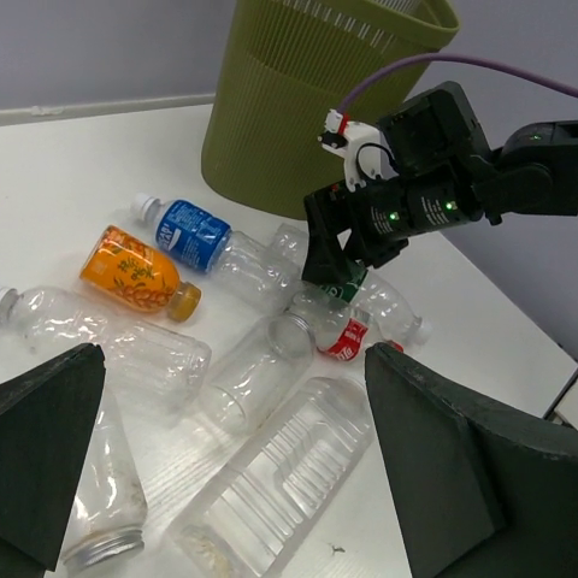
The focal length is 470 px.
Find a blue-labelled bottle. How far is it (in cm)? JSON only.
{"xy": [199, 240], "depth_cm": 52.1}
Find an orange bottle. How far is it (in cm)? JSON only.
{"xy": [124, 267], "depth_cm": 45.0}
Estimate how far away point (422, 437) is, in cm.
10.2
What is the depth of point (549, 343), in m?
0.726
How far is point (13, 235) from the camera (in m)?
0.502
